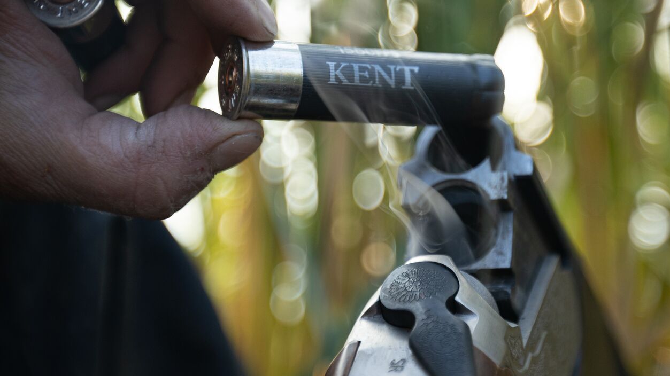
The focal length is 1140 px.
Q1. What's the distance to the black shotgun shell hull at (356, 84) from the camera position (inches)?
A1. 10.2 inches

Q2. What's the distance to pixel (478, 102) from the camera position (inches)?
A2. 10.5 inches

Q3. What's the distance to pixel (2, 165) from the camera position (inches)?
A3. 11.0 inches

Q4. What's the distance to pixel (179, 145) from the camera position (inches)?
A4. 10.8 inches

